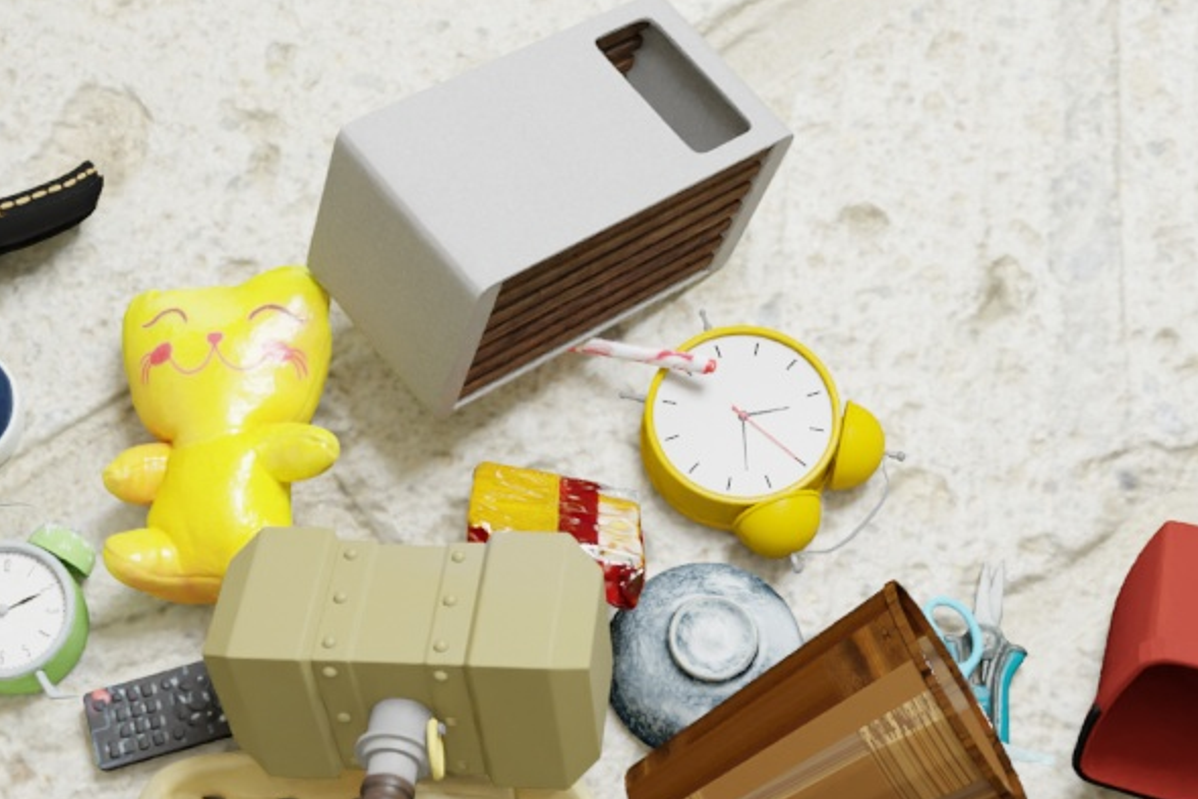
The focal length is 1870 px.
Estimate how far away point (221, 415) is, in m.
0.989
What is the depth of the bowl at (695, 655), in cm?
101.6
